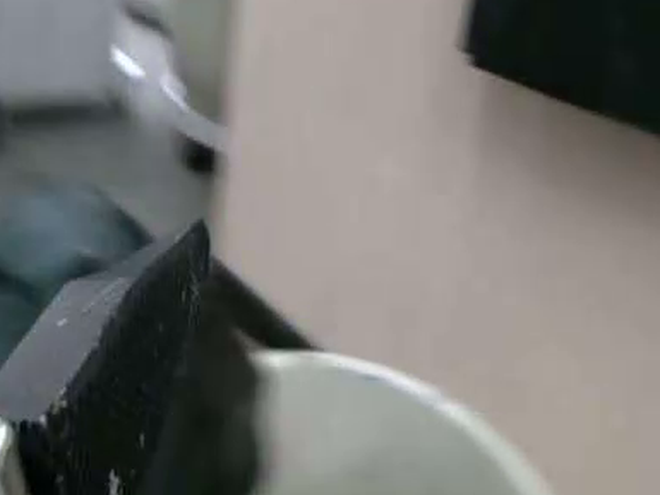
How far does the spot at pixel (544, 442) lie from the point of view of this shot?
approx. 21.4in
How far does the spot at pixel (299, 480) lie from the point of view of this shot?
approx. 14.1in
How far does the spot at pixel (614, 358) lie from the point of view of this shot?
approx. 19.1in
How far does the spot at pixel (347, 410) lie from the point of view of this shot?
approx. 14.0in
